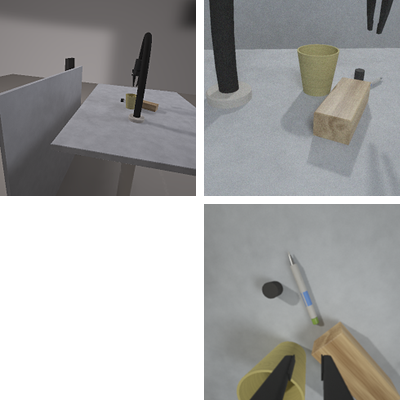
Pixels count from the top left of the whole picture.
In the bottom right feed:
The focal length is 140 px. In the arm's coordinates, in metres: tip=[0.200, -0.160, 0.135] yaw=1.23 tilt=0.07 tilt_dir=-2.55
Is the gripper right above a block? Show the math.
Block: pixel (356, 368)
Spot straight below the gripper: (319, 310)
Offset right in the picture ≈ 0.057 m
Offset up in the picture ≈ -0.076 m
Picture right, in the arm's axes = (cos(yaw), sin(yaw)) = (cos(1.23), sin(1.23)) = (0.334, 0.942)
Picture up, in the arm's axes = (-sin(yaw), cos(yaw)) = (-0.942, 0.334)
Move = offset right * picture right + offset up * picture up = 0.057 * (0.334, 0.942) + (-0.076) * (-0.942, 0.334) = (0.091, 0.028) m
Goal = tip + move = (0.200, -0.160) + (0.091, 0.028) = (0.291, -0.132) m
Length of the move = sqrt(0.091^2 + 0.028^2) = 0.095 m
Lined up (within 0.02 m)? 0.095 >= 0.02, so no
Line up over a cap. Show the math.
Cap: pixel (272, 289)
Spot straight below the gripper: (319, 310)
Offset right in the picture ≈ -0.065 m
Offset up in the picture ≈ 0.036 m
Picture right, in the arm's axes = (cos(yaw), sin(yaw)) = (cos(1.23), sin(1.23)) = (0.334, 0.942)
Picture up, in the arm's axes = (-sin(yaw), cos(yaw)) = (-0.942, 0.334)
Move = offset right * picture right + offset up * picture up = -0.065 * (0.334, 0.942) + 0.036 * (-0.942, 0.334) = (-0.056, -0.049) m
Goal = tip + move = (0.200, -0.160) + (-0.056, -0.049) = (0.144, -0.209) m
Length of the move = sqrt((-0.056)^2 + (-0.049)^2) = 0.074 m
Lined up already (within 0.02 m)? 0.074 >= 0.02, so no
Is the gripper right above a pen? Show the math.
Pen: pixel (303, 290)
Spot straight below the gripper: (319, 310)
Offset right in the picture ≈ -0.023 m
Offset up in the picture ≈ 0.033 m
Picture right, in the arm's axes = (cos(yaw), sin(yaw)) = (cos(1.23), sin(1.23)) = (0.334, 0.942)
Picture up, in the arm's axes = (-sin(yaw), cos(yaw)) = (-0.942, 0.334)
Move = offset right * picture right + offset up * picture up = -0.023 * (0.334, 0.942) + 0.033 * (-0.942, 0.334) = (-0.039, -0.011) m
Goal = tip + move = (0.200, -0.160) + (-0.039, -0.011) = (0.161, -0.171) m
Length of the move = sqrt((-0.039)^2 + (-0.011)^2) = 0.041 m
Lined up (within 0.02 m)? 0.041 >= 0.02, so no
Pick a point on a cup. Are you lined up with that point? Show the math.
Cup: pixel (292, 391)
Spot straight below the gripper: (319, 310)
Offset right in the picture ≈ -0.042 m
Offset up in the picture ≈ -0.119 m
Picture right, in the arm's axes = (cos(yaw), sin(yaw)) = (cos(1.23), sin(1.23)) = (0.334, 0.942)
Picture up, in the arm's axes = (-sin(yaw), cos(yaw)) = (-0.942, 0.334)
Move = offset right * picture right + offset up * picture up = -0.042 * (0.334, 0.942) + (-0.119) * (-0.942, 0.334) = (0.098, -0.079) m
Goal = tip + move = (0.200, -0.160) + (0.098, -0.079) = (0.298, -0.239) m
Length of the move = sqrt(0.098^2 + (-0.079)^2) = 0.126 m
Lined up (within 0.02 m)? 0.126 >= 0.02, so no
